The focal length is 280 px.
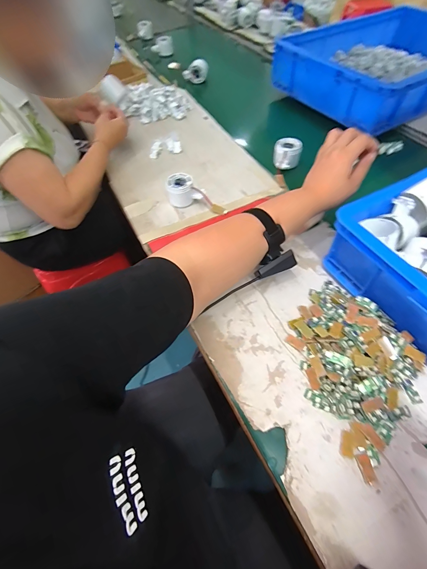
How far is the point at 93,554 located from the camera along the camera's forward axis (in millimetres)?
196

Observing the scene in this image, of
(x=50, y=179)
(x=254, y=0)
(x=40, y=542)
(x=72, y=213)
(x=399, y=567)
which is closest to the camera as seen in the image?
(x=40, y=542)

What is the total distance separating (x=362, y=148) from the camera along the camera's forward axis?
0.460 meters

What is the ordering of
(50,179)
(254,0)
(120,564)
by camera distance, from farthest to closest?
(254,0) → (50,179) → (120,564)

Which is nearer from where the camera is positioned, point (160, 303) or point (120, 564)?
point (120, 564)

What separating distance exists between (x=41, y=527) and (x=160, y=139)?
81.7cm

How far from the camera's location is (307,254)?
0.535m

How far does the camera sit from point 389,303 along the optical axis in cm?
44.1

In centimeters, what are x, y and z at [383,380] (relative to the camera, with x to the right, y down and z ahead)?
(23.9, 13.4, 39.5)

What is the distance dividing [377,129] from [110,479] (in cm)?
89.3

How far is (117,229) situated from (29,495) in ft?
2.212

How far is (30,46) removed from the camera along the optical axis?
695 millimetres

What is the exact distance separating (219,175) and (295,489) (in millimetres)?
635

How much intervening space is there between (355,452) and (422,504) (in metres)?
0.080

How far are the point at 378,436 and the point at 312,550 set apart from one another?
0.497 ft

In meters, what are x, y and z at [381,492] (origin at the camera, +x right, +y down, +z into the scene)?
(0.198, 0.246, 0.332)

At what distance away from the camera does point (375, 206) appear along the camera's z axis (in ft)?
1.476

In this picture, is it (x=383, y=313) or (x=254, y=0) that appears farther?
(x=254, y=0)

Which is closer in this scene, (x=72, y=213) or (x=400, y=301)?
(x=400, y=301)

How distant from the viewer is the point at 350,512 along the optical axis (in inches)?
12.74

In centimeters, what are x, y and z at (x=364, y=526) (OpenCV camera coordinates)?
(17.0, 27.2, 31.6)

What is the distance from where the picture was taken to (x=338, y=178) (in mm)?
460

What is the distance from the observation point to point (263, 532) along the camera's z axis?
1.774 ft
